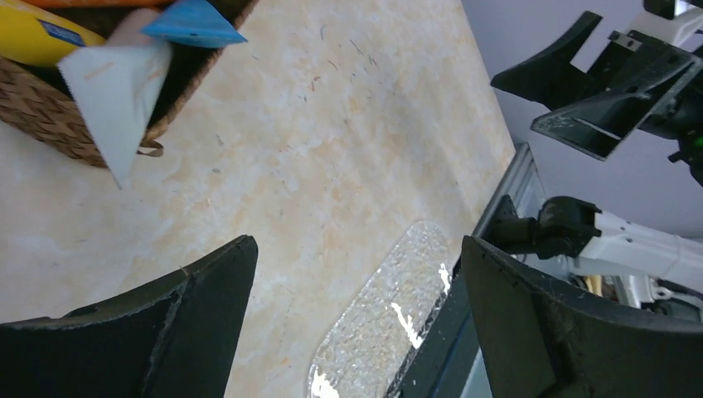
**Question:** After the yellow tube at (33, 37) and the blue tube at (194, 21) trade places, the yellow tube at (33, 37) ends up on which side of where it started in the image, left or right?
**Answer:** right

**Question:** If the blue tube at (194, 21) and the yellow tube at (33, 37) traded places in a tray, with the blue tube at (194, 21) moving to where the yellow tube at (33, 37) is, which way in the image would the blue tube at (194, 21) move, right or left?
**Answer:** left

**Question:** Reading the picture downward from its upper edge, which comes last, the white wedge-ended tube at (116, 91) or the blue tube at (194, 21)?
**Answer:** the white wedge-ended tube

